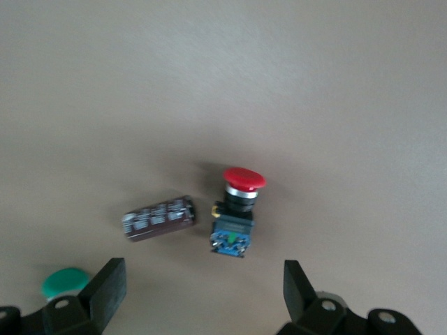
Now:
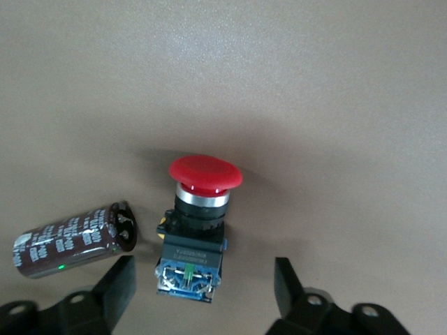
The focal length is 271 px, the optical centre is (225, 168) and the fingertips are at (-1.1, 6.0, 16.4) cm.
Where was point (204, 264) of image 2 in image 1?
[241, 233]
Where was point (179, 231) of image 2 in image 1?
[227, 212]
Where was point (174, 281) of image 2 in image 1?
[221, 244]
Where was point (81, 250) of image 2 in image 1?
[167, 223]
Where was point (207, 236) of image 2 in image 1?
[244, 216]
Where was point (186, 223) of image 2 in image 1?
[232, 207]
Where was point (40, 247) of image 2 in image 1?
[141, 221]
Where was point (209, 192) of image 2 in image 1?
[245, 189]
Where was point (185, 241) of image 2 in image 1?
[231, 218]
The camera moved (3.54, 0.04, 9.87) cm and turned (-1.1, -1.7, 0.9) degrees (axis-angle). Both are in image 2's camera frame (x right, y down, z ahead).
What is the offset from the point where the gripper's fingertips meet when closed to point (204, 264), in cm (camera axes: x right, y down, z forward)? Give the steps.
Same point in image 1: (241, 233)
Lens distortion: small
Corrected for the turn = (241, 233) rotated by (1.1, 1.7, -0.9) degrees = (250, 227)
Shift in x = 250 − 204 = 46 px
Pixels from centre = 250 − 225 = 25 px
Depth = (focal length × move right − pixels from centre × move ahead) / shift = (271 × 3.54 − 25 × 9.87) / 46 = (959.34 − 246.75) / 46 = 712.59 / 46 = 15.5 cm
Right of the camera = (x − centre x) × depth / focal length = (204 − 225) × 15.5 / 271 = -1.2 cm
Down from the camera = (y − centre y) × depth / focal length = (264 − 168) × 15.5 / 271 = 5.5 cm
Offset = (right, down, depth) − fingertips = (-1.2, 5.5, 15.5) − (-1.1, 6.0, 16.4) = (-0.1, -0.5, -0.9) cm
If I closed now, would that point be between the fingertips? yes
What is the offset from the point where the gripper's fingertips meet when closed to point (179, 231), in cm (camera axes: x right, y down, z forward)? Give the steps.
Same point in image 1: (227, 212)
Lens distortion: small
Corrected for the turn = (227, 212) rotated by (1.1, 1.7, -0.9) degrees = (236, 207)
Shift in x = 236 − 179 = 57 px
Pixels from centre = 236 − 225 = 11 px
Depth = (focal length × move right − pixels from centre × move ahead) / shift = (271 × 3.54 − 11 × 9.87) / 57 = (959.34 − 108.57) / 57 = 850.77 / 57 = 14.9 cm
Right of the camera = (x − centre x) × depth / focal length = (179 − 225) × 14.9 / 271 = -2.5 cm
Down from the camera = (y − centre y) × depth / focal length = (231 − 168) × 14.9 / 271 = 3.5 cm
Offset = (right, down, depth) − fingertips = (-2.5, 3.5, 14.9) − (-1.1, 6.0, 16.4) = (-1.4, -2.5, -1.5) cm
If I closed now, would that point be between the fingertips? no
